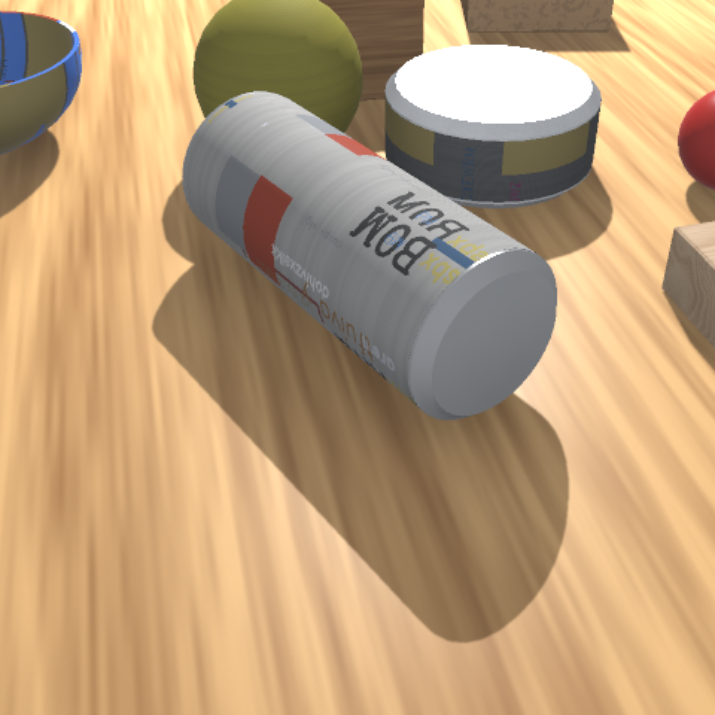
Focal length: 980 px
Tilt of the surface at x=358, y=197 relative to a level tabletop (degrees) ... 19
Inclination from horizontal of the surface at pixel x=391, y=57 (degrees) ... 90
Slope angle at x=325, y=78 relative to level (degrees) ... 75
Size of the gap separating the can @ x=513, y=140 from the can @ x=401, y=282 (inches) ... 1.4
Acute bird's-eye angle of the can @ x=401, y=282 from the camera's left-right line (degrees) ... 55
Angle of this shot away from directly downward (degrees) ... 52
